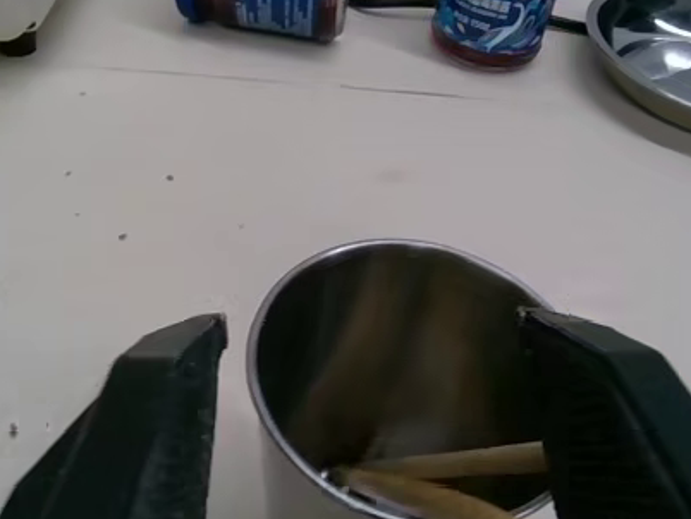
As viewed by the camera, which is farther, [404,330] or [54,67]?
[54,67]

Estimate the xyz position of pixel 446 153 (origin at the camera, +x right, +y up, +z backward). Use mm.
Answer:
(46, 48, -314)

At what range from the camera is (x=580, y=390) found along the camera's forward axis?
3.15 inches

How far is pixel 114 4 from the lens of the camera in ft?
1.206

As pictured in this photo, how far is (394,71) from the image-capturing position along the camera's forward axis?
14.07 inches

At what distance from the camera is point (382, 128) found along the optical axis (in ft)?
1.055

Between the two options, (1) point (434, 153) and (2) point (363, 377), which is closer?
(2) point (363, 377)

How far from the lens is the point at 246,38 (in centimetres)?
36.0

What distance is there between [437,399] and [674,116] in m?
0.259

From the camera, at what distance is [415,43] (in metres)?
0.378

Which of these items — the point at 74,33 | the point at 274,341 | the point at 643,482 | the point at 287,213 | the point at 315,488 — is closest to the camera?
the point at 643,482

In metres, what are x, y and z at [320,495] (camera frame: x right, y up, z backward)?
(-0.004, -0.036, -0.100)

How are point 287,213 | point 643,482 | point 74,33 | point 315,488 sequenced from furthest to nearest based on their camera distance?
point 74,33, point 287,213, point 315,488, point 643,482

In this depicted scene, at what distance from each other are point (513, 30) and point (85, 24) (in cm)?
21.9

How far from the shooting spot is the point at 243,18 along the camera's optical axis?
0.349 metres

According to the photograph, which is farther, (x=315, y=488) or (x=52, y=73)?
(x=52, y=73)

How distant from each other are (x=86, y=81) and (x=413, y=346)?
0.767ft

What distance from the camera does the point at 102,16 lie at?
35.8 cm

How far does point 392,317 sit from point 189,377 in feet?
0.265

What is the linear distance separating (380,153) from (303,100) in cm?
5.1

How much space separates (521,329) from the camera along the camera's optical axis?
0.111 metres

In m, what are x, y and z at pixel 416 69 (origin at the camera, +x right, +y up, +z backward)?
(0.037, 0.100, -0.361)

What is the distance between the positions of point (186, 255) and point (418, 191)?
4.06 inches
